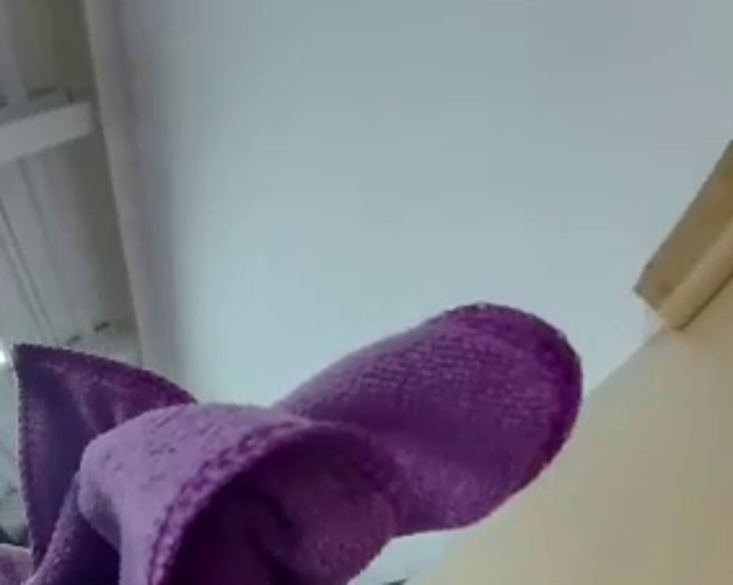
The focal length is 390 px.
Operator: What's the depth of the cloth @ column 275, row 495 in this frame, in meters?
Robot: I'd estimate 0.070m.
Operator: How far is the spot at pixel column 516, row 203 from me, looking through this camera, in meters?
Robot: Approximately 0.786m.
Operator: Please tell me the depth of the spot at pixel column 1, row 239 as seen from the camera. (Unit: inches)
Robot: 57.2in.
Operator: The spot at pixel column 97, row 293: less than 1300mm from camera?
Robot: Nope
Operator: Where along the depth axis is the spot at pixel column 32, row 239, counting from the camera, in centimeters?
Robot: Roughly 160.9cm.
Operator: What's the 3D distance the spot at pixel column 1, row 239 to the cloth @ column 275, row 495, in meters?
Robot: It comes to 2.270m.
